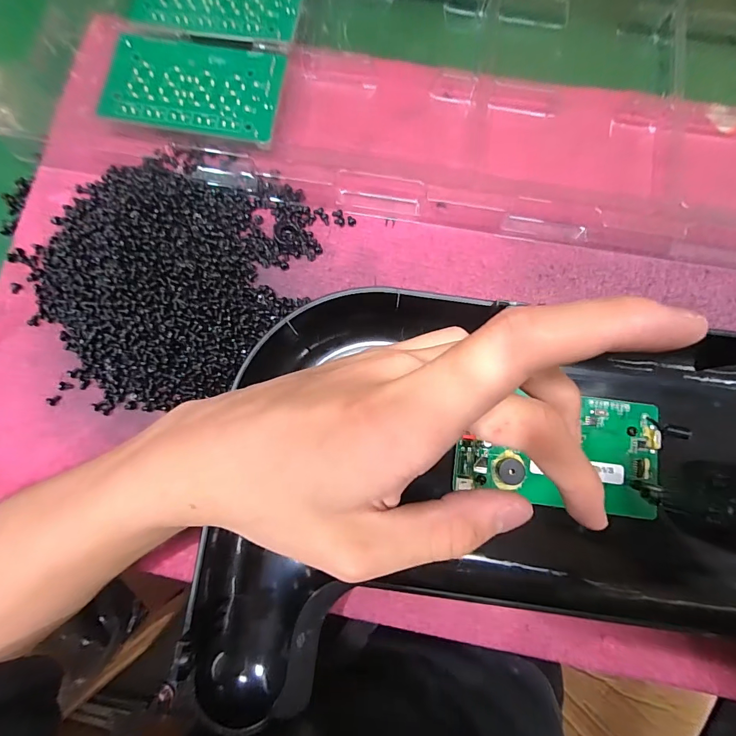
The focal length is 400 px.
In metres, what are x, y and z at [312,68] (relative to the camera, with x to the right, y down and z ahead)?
(-0.035, -0.190, 0.252)

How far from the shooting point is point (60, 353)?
22.8 centimetres

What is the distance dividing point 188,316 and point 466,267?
0.534 ft

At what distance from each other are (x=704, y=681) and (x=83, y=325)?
1.236 feet

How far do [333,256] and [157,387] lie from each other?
126 millimetres

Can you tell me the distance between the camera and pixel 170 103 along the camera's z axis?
23.7 cm

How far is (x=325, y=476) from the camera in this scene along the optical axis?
0.356 ft

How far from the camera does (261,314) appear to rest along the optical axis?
0.753 feet

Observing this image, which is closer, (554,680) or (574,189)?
(574,189)

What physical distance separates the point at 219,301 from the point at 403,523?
0.16 m

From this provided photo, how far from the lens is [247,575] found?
0.660 feet

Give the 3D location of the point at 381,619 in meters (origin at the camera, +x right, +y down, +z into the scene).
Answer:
(0.007, 0.132, 0.208)

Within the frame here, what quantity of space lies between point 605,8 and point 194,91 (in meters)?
0.28

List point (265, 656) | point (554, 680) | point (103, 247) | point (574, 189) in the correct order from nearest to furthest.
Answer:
point (265, 656) < point (103, 247) < point (574, 189) < point (554, 680)

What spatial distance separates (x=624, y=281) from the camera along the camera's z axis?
23.6 cm

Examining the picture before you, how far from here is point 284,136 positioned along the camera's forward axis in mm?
247

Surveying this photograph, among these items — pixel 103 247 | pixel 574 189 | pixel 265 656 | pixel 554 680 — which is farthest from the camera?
pixel 554 680

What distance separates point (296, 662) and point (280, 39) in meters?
0.35

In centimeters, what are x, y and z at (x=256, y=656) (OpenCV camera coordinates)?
(-5.4, 14.1, 19.3)

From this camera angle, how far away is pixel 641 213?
0.791ft

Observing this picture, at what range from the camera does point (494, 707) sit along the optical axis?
0.34 meters

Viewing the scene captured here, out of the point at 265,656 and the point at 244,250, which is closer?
the point at 265,656

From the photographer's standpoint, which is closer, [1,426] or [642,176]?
[1,426]
